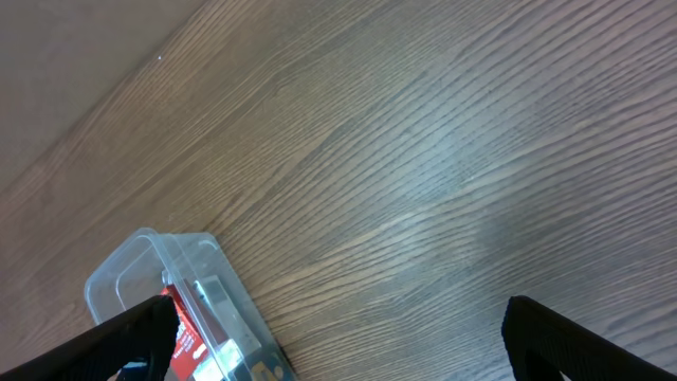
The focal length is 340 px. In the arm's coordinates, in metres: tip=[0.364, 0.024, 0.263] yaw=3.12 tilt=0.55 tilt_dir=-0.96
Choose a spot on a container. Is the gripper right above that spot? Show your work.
Container: at (125, 279)
Spot straight below the gripper: (428, 225)
Error right in the picture ≈ -0.373 m
Error up in the picture ≈ -0.082 m
Picture right, in the arm's axes = (cos(yaw), sin(yaw)) = (cos(3.12), sin(3.12)) = (-1.000, 0.022)
Picture up, in the arm's axes = (-sin(yaw), cos(yaw)) = (-0.022, -1.000)
Move = error right × picture right + error up × picture up = -0.373 × (-1.000, 0.022) + (-0.082) × (-0.022, -1.000) = (0.375, 0.074) m
New position = tip + move = (0.364, 0.024) + (0.375, 0.074) = (0.739, 0.098) m
Length of the move = √(0.375² + 0.074²) = 0.382 m
Lined up (within 0.02 m)? 0.382 ≥ 0.02, so no
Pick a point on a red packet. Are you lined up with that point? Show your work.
Red packet: at (191, 350)
Spot straight below the gripper: (428, 225)
Error right in the picture ≈ -0.246 m
Error up in the picture ≈ -0.143 m
Picture right, in the arm's axes = (cos(yaw), sin(yaw)) = (cos(3.12), sin(3.12)) = (-1.000, 0.022)
Picture up, in the arm's axes = (-sin(yaw), cos(yaw)) = (-0.022, -1.000)
Move = error right × picture right + error up × picture up = -0.246 × (-1.000, 0.022) + (-0.143) × (-0.022, -1.000) = (0.249, 0.138) m
New position = tip + move = (0.364, 0.024) + (0.249, 0.138) = (0.613, 0.162) m
Length of the move = √(0.249² + 0.138²) = 0.285 m
Lined up (within 0.02 m)? 0.285 ≥ 0.02, so no
